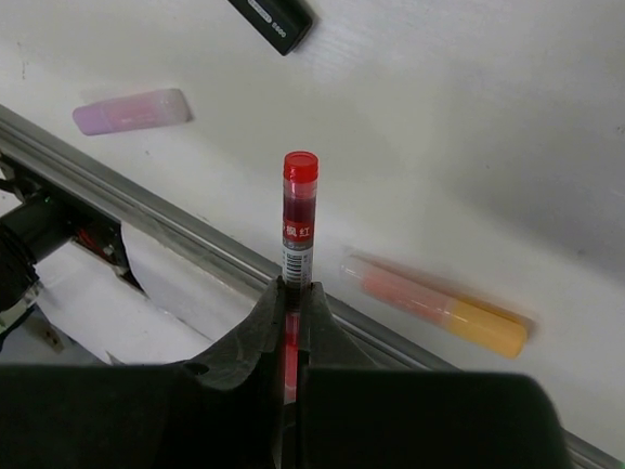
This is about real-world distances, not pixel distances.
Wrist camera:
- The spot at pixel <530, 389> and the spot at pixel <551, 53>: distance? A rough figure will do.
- about 0.16 m
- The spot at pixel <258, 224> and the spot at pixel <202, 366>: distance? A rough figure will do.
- about 0.25 m
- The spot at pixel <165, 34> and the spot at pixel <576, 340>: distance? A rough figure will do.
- about 0.30 m
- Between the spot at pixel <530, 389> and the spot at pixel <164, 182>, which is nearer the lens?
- the spot at pixel <530, 389>
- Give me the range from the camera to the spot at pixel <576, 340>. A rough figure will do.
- about 0.23 m
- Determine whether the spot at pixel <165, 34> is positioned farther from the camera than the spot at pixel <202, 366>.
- yep
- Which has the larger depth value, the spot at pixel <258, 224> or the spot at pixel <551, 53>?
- the spot at pixel <258, 224>
